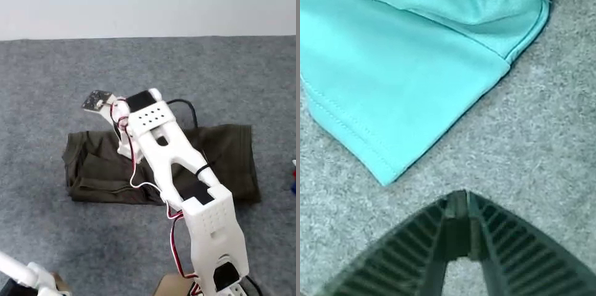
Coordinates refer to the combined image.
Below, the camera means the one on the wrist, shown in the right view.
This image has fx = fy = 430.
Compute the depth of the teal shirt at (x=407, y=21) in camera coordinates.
0.245 metres from the camera.
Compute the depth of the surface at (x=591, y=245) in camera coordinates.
0.233 metres from the camera.
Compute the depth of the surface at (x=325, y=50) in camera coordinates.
0.258 metres from the camera.
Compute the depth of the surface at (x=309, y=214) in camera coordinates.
0.285 metres from the camera.
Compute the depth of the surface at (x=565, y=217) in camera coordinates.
0.237 metres from the camera.
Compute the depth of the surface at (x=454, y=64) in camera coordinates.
0.242 metres from the camera.
